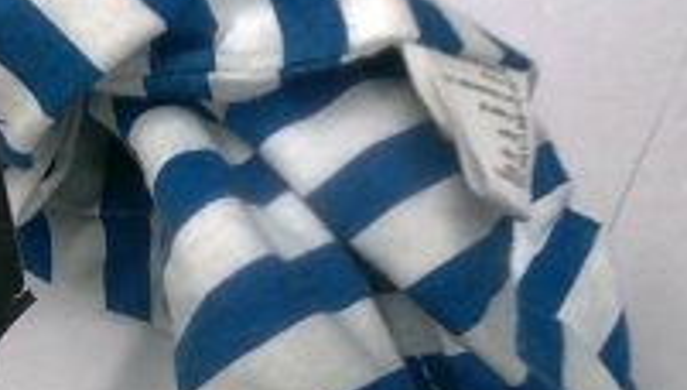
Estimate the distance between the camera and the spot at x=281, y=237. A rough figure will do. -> approx. 98 millimeters
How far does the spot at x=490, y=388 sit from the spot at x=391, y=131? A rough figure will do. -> approx. 38 millimeters
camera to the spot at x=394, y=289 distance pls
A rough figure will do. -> approx. 104 millimeters
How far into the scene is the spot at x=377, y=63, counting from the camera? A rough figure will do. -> approx. 111 millimeters
